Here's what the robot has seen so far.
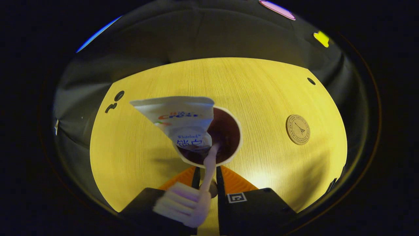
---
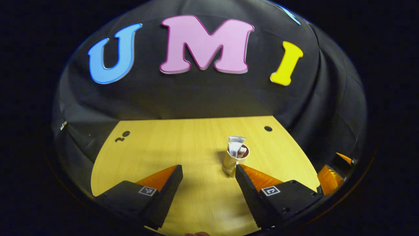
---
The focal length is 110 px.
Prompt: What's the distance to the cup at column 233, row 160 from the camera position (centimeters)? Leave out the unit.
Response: 28.4

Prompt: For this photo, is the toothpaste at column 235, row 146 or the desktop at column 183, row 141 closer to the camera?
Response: toothpaste

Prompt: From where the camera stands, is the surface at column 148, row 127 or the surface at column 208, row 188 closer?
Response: surface at column 208, row 188

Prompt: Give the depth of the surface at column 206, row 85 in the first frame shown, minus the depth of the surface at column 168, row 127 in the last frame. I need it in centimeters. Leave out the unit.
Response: -26.8

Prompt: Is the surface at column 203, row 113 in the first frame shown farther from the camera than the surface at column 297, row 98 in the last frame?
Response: no

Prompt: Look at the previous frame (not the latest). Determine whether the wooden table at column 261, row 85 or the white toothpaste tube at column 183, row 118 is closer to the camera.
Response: white toothpaste tube

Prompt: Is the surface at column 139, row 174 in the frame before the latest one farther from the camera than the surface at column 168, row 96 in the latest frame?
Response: no

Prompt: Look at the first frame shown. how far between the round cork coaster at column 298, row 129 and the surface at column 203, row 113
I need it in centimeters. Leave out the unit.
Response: 27.1

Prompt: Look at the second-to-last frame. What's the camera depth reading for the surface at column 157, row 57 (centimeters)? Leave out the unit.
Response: 26.9

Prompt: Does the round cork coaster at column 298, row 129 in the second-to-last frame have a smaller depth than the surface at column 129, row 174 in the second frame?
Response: yes

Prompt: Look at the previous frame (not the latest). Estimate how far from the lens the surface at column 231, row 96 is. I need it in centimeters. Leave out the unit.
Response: 24.8

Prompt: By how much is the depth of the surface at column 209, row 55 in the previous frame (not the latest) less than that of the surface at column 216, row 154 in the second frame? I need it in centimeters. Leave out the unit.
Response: 10.7

